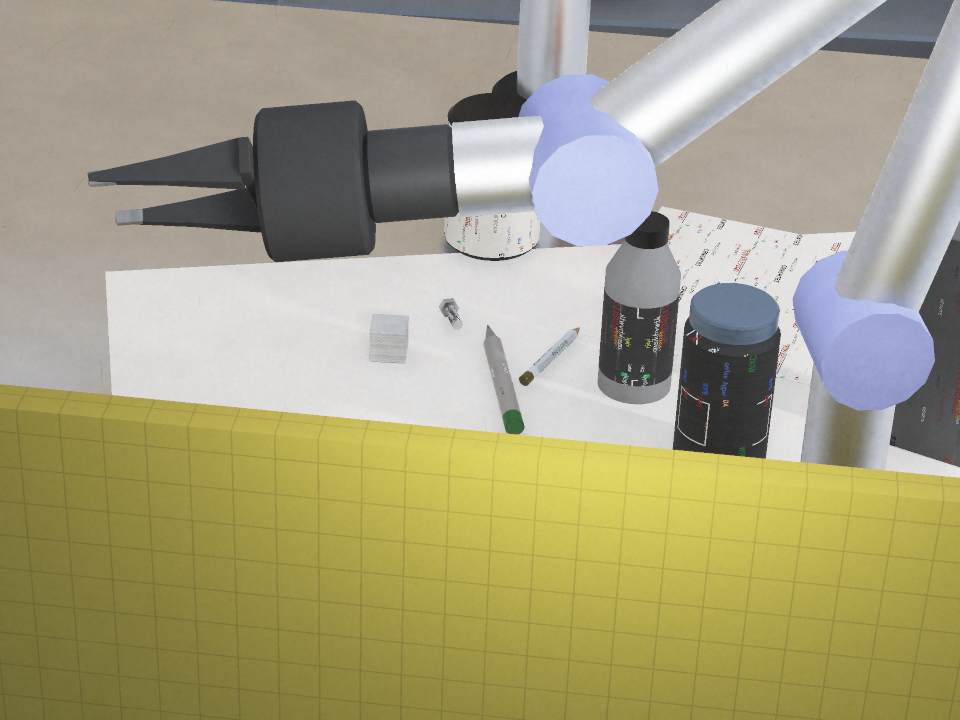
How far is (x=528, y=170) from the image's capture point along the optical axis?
1225mm

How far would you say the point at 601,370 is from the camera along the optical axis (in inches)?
63.19

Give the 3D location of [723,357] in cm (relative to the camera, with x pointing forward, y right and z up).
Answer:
(146.0, 15.5, 0.2)

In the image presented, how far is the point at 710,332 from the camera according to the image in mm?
1458

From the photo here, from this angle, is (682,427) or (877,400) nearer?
(877,400)

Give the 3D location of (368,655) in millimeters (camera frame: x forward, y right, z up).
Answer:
(1158, -56, -149)

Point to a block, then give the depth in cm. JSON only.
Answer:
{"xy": [388, 338], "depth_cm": 162.2}

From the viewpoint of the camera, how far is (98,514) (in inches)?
44.51

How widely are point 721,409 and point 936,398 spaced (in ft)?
0.515

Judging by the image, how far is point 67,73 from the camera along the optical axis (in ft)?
6.598

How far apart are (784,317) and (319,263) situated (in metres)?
0.353

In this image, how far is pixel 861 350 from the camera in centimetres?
132.8

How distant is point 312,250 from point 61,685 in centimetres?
26.5

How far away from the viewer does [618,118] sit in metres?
1.219

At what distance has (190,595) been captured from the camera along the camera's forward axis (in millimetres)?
1151

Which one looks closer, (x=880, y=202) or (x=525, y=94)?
(x=880, y=202)

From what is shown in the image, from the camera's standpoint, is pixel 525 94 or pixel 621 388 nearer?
pixel 621 388

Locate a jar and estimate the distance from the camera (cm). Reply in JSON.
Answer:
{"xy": [728, 371], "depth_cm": 146.4}

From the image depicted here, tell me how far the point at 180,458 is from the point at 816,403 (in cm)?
44.2
